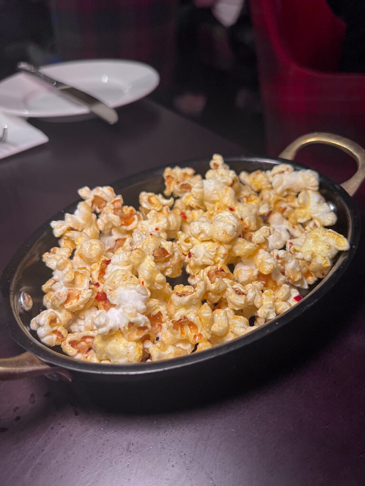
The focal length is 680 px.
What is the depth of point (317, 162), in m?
0.79
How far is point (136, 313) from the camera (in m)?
0.48
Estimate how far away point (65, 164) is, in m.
0.71
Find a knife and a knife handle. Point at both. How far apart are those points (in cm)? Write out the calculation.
Knife: pixel (72, 94), depth ≈ 73.8 cm
Knife handle: pixel (39, 74), depth ≈ 77.0 cm
Offset across the image ≈ 5.2 cm
Depth offset = 77.0 − 73.8 = 3.2 cm
Distance = √(offset across the image² + depth offset²) = √(5.2² + 3.2²) = 6.1 cm
